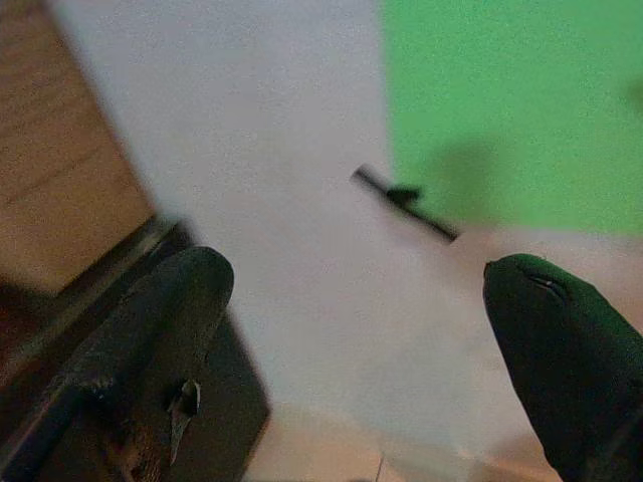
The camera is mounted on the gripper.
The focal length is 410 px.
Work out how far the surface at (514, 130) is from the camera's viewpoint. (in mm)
316 mm, roughly.
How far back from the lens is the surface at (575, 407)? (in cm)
Around 7 cm.
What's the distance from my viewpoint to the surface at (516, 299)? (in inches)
Depth: 3 in.
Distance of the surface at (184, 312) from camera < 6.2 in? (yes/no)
yes
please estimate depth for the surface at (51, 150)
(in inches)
That's 16 in.
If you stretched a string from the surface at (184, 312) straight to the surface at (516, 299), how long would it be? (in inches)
3 in
